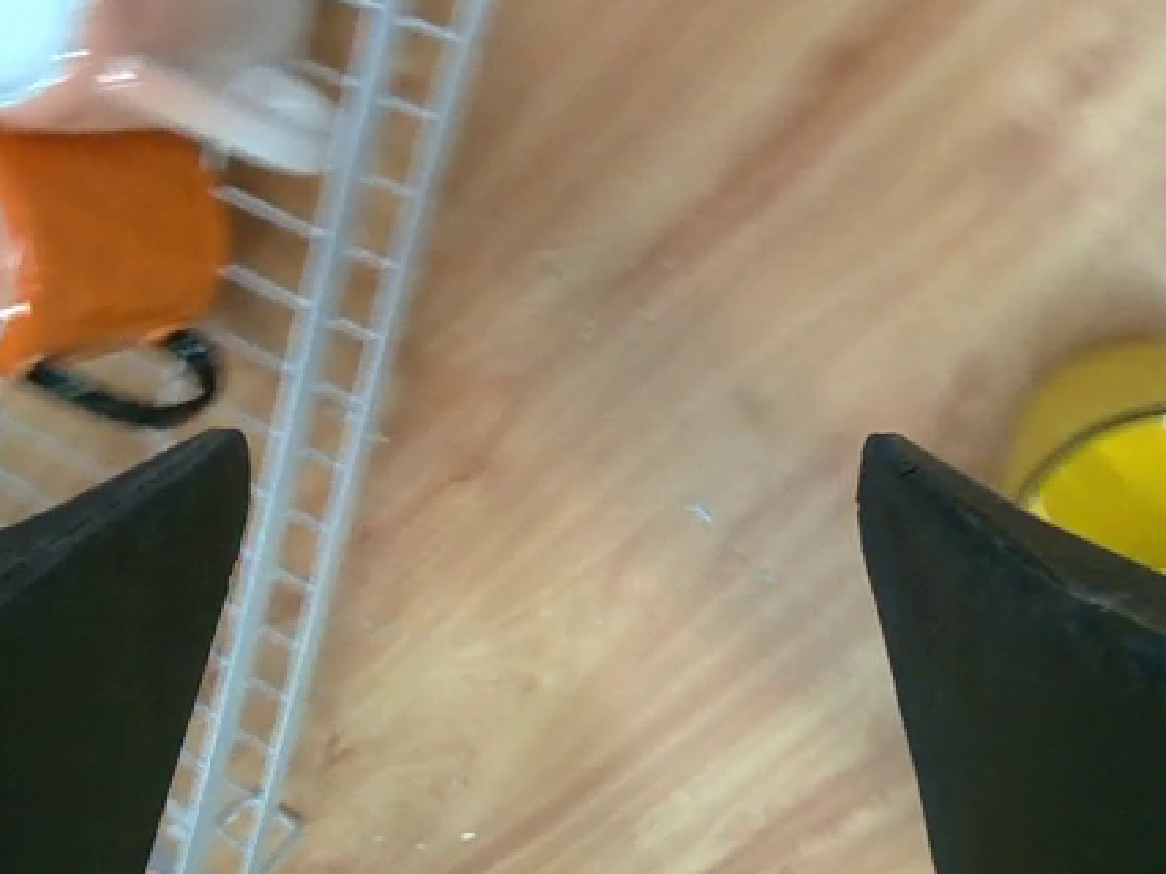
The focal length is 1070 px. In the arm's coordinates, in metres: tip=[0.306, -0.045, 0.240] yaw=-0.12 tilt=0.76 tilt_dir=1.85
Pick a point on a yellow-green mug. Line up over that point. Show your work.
Yellow-green mug: at (1159, 452)
Going straight down, the gripper lands at: (811, 272)
Offset right in the picture: about 0.109 m
Offset up in the picture: about -0.050 m
Picture right, in the arm's axes = (cos(yaw), sin(yaw)) = (cos(-0.12), sin(-0.12)) = (0.993, -0.120)
Picture up, in the arm's axes = (-sin(yaw), cos(yaw)) = (0.120, 0.993)
Move = offset right * picture right + offset up * picture up = 0.109 * (0.993, -0.120) + (-0.050) * (0.120, 0.993) = (0.102, -0.063) m
New position = tip + move = (0.306, -0.045) + (0.102, -0.063) = (0.408, -0.108) m
Distance to move = sqrt(0.102^2 + (-0.063)^2) = 0.120 m
Already lined up (within 0.02 m)? 0.120 >= 0.02, so no
